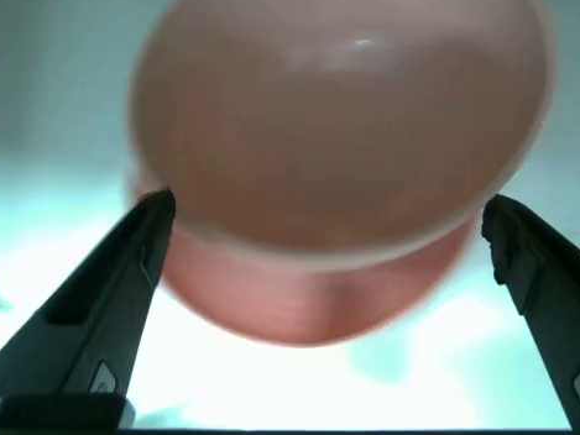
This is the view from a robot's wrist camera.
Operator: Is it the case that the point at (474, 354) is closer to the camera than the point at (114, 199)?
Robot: Yep
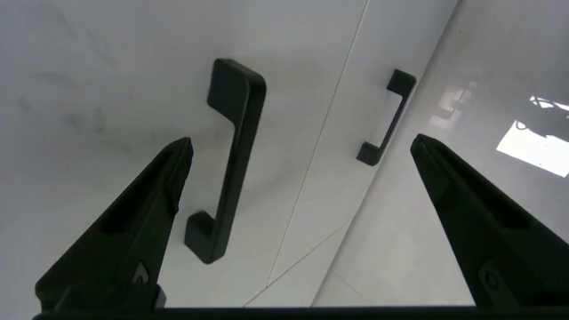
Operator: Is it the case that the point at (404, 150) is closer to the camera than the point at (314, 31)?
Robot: Nope
